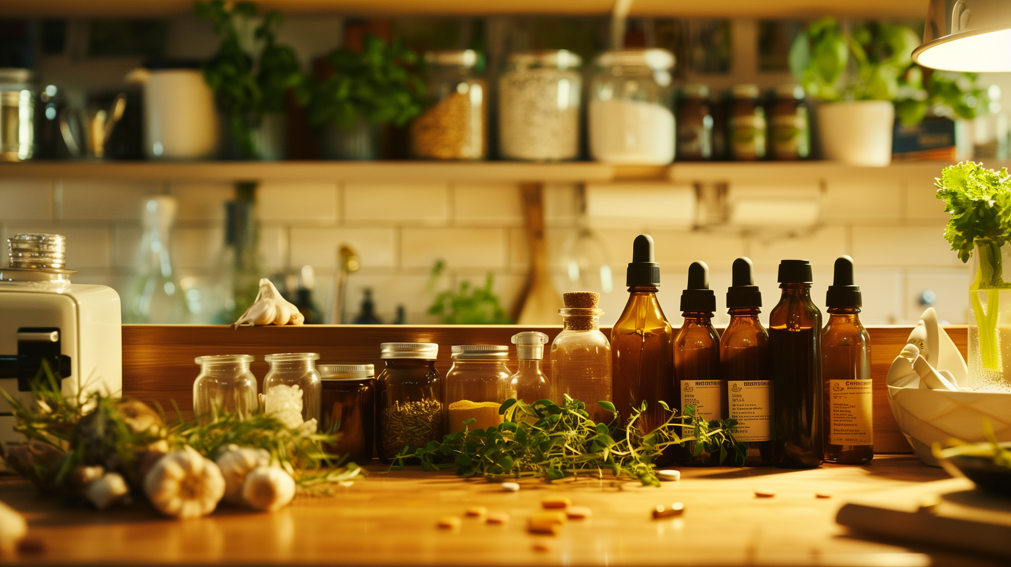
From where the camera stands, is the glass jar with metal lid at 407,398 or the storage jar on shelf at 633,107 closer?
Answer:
glass jar with metal lid
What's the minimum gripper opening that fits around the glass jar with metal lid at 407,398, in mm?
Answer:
46
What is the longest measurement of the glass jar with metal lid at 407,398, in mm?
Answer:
86
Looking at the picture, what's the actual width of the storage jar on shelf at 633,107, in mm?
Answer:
103
